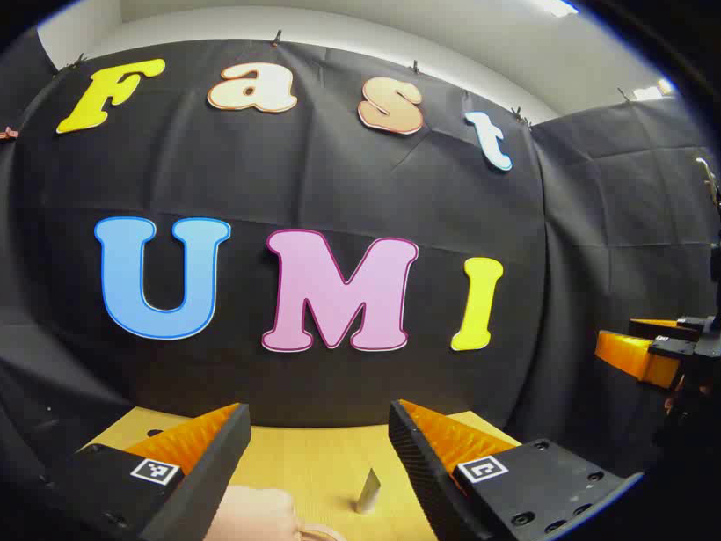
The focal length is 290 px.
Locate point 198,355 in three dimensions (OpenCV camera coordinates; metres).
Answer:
(-0.382, 0.235, 0.564)

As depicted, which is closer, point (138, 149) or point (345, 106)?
point (138, 149)

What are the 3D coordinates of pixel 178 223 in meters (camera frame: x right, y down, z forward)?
(-0.402, -0.123, 0.527)

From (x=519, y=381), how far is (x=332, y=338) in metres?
0.719

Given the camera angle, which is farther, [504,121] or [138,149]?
[504,121]

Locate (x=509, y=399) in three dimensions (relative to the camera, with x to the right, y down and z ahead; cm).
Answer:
(55.7, 51.2, 81.1)

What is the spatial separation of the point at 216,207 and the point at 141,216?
19.4cm

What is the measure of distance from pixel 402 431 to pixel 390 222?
0.609 meters

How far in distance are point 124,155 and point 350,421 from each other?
101.8 centimetres

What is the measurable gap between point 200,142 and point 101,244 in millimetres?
379

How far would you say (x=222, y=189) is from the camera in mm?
558

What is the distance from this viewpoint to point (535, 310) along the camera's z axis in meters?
0.834

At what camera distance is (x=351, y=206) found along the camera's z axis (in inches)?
25.74

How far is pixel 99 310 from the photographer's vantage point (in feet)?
1.538

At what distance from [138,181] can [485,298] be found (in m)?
0.984

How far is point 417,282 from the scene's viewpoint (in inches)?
27.56

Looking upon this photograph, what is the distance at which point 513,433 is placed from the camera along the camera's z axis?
2.672 feet

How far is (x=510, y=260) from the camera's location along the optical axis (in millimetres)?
798

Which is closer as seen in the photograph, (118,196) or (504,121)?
(118,196)

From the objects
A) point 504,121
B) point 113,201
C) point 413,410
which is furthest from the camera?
point 504,121

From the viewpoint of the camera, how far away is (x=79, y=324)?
44.8 cm

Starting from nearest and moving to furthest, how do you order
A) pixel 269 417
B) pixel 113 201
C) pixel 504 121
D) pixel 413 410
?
pixel 413 410
pixel 113 201
pixel 269 417
pixel 504 121

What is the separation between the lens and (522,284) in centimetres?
81.4
